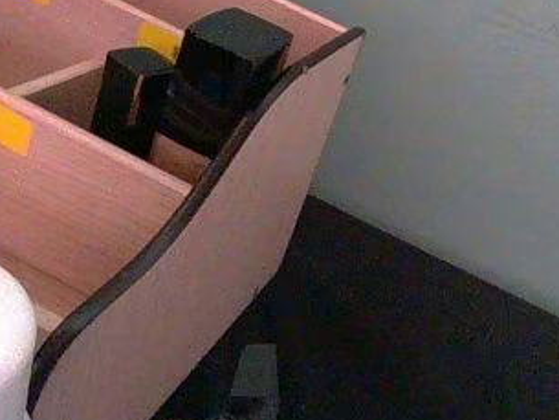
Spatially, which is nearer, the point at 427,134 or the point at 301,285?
the point at 301,285

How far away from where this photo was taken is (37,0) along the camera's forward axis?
303mm

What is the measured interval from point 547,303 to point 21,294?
370mm

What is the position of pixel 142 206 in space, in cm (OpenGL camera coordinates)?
(-4.3, 0.2, -24.1)

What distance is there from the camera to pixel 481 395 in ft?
1.129

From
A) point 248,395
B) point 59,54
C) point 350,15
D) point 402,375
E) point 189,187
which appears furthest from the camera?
point 350,15

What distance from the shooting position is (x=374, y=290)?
0.389 m

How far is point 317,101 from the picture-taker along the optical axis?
29.2 centimetres

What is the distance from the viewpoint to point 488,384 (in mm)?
351

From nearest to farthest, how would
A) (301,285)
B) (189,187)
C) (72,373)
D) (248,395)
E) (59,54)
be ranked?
(248,395)
(72,373)
(189,187)
(59,54)
(301,285)

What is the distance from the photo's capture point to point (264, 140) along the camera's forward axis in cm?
25.2

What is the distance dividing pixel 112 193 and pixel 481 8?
22.9cm

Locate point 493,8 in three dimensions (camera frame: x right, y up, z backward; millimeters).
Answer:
(115, 108, -368)

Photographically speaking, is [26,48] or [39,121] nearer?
[39,121]

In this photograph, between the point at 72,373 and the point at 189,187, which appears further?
the point at 189,187

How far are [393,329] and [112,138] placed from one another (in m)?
0.174

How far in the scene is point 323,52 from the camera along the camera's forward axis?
0.902ft

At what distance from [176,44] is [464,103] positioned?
0.606 feet

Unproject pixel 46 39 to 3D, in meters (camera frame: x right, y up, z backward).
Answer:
(-0.095, 0.071, -0.309)

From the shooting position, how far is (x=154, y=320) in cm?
23.8

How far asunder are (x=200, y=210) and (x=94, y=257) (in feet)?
0.176

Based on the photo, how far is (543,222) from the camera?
409 millimetres

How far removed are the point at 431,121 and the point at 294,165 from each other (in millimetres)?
136
